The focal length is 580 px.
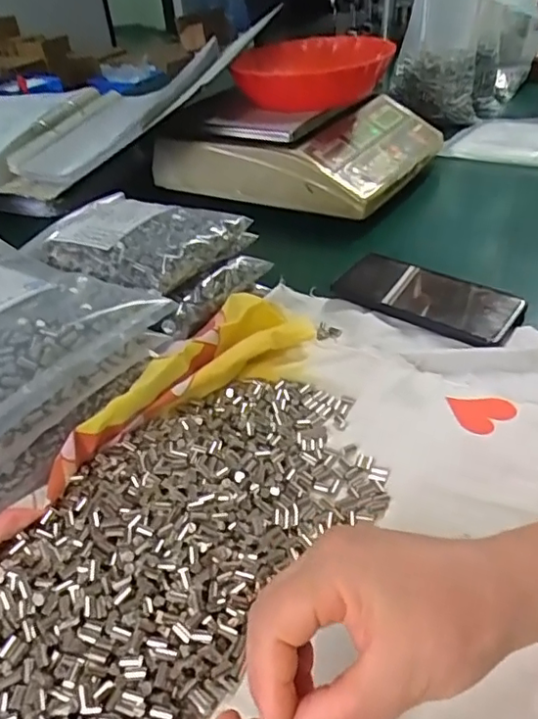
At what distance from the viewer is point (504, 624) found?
0.212 m

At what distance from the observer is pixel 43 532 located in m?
0.347

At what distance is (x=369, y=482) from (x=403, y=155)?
508 millimetres

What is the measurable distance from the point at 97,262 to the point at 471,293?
330 mm

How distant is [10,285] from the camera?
40.7cm

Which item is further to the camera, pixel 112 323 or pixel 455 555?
pixel 112 323

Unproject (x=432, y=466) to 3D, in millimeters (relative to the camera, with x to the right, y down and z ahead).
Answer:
(108, 71, 381)

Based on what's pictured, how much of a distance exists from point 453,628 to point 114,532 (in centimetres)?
20.3

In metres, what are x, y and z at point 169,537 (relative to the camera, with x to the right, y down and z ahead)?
(-0.058, 0.103, 0.334)

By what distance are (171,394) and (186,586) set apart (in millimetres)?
153

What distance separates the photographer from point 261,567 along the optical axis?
1.062 feet

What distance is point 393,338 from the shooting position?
50.2 centimetres

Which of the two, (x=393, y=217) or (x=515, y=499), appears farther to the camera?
(x=393, y=217)

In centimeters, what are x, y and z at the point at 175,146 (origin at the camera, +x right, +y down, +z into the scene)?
(-11.9, -27.0, 73.3)

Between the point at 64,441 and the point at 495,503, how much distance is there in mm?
279

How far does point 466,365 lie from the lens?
1.496 ft

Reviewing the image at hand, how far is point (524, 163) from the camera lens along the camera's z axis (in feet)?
2.607

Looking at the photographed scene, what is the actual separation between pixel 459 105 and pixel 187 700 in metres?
0.929

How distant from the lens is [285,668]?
212 millimetres

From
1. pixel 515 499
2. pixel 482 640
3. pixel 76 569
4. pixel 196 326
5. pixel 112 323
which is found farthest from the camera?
pixel 196 326

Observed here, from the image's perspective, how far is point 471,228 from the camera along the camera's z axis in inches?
29.75

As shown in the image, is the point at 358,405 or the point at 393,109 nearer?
the point at 358,405

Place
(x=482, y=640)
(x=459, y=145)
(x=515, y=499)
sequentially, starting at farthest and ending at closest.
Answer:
1. (x=459, y=145)
2. (x=515, y=499)
3. (x=482, y=640)
